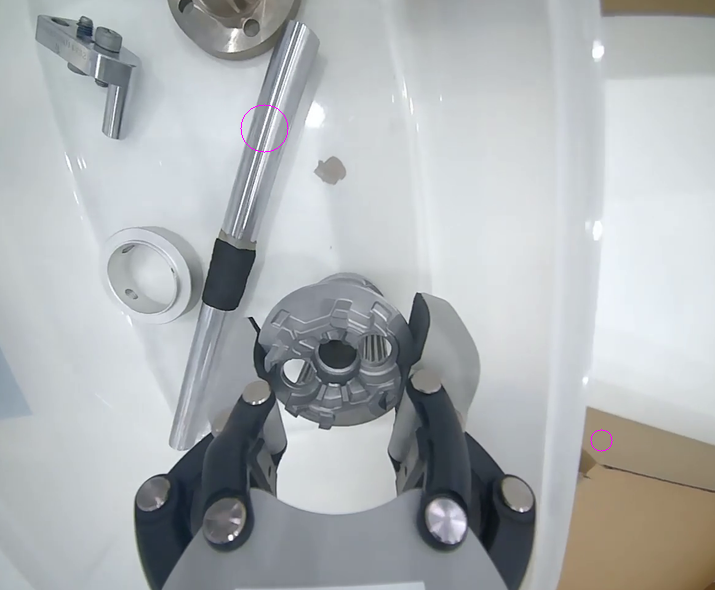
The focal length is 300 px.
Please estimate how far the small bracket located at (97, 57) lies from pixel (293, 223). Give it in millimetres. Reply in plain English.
The direct distance between the small bracket located at (97, 57) and pixel (293, 223) works out to 104 mm.
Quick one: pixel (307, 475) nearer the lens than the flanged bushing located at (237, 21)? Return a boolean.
False
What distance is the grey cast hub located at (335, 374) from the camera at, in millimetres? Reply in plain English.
In this image, the depth of the grey cast hub located at (335, 374) is roughly 103 mm.
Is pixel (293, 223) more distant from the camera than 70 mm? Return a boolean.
True
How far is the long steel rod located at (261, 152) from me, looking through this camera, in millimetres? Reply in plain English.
From the viewpoint of this photo, the long steel rod located at (261, 152) is 133 mm away.
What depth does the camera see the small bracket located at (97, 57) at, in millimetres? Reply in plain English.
The image puts the small bracket located at (97, 57) at a depth of 109 mm.
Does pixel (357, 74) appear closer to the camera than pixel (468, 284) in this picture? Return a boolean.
True
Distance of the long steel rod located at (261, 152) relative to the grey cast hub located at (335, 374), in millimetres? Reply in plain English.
A straight line from the grey cast hub located at (335, 374) to the long steel rod located at (261, 152) would be 104 mm long.
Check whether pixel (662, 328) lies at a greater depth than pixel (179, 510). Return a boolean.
True
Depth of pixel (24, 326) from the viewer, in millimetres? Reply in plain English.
The distance from the camera to pixel (24, 326) is 167 mm.
